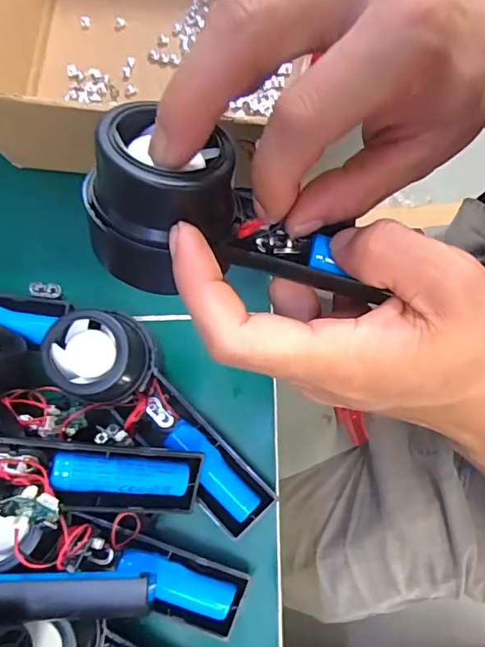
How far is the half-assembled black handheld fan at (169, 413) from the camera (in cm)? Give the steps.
Opposite edges: (57, 320), (272, 503)
Physical span ≈ 16.8 cm
Span in pixels = √((272 - 57)² + (503 - 320)²) = 282 px
Focal length ≈ 470 px
Distance from the camera = focal length × physical span / span in pixels = 470 × 16.8 / 282 = 28.0 cm
